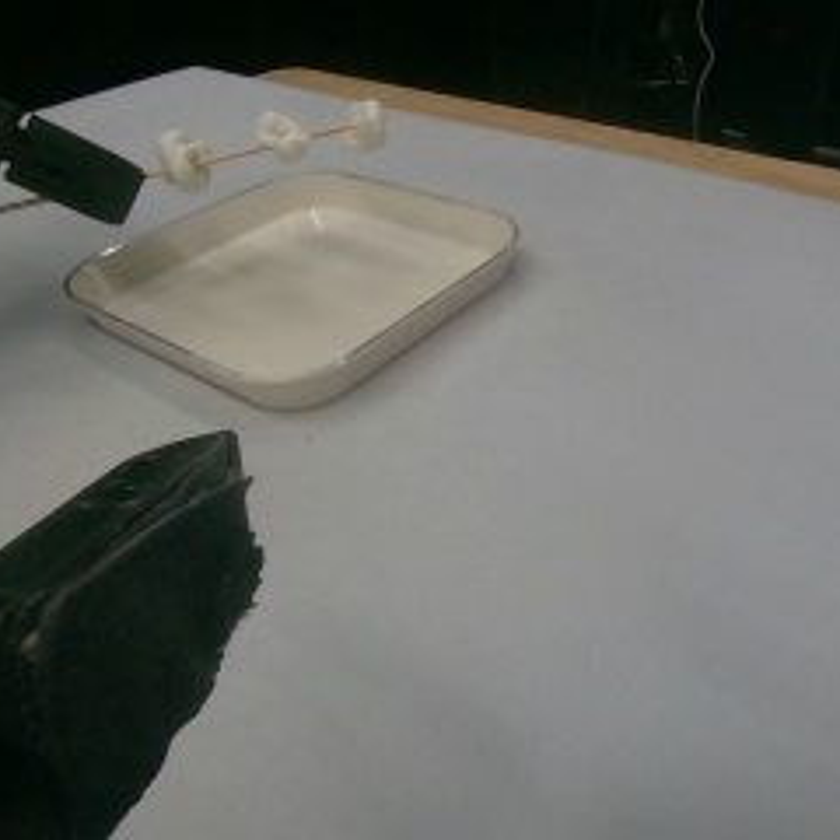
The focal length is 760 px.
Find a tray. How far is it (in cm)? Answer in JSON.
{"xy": [278, 288], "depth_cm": 33.3}
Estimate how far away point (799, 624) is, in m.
0.193
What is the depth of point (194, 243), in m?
0.357
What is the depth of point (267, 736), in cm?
17.3
